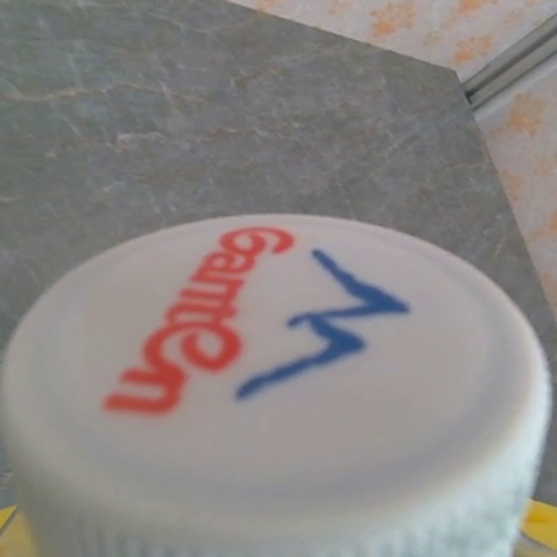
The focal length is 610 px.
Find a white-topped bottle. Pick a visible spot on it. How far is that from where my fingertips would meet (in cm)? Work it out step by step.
Where the fingertips would meet: at (287, 513), depth ≈ 9.4 cm
White-topped bottle: at (275, 418), depth ≈ 5.4 cm
Forward = object depth - fingertip depth = 5.4 - 9.4 = -4.0 cm
Right of the fingertips ≈ -0.2 cm
Down from the fingertips ≈ -2.3 cm
Total distance = √(forward² + right² + down²) = √((-4.0)² + (-0.2)² + (-2.3)²) = 4.6 cm
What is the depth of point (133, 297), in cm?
6.8
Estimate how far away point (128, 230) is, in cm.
37.8
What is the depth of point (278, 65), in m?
0.53
